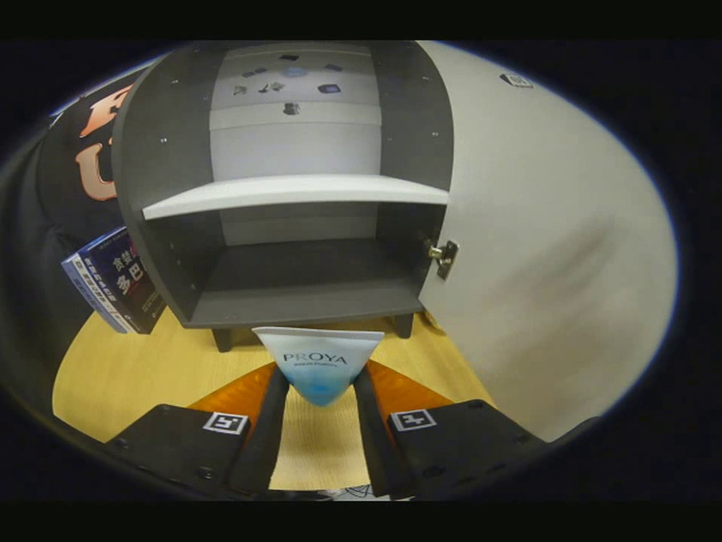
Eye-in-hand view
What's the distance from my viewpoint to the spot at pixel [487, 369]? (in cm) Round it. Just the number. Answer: 30
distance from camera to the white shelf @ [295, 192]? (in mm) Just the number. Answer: 227
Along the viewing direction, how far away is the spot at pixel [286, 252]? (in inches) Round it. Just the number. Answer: 24
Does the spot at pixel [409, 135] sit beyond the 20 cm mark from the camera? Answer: Yes
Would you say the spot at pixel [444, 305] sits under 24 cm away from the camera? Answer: No
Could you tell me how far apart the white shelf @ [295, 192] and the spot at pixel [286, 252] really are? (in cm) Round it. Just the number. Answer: 41
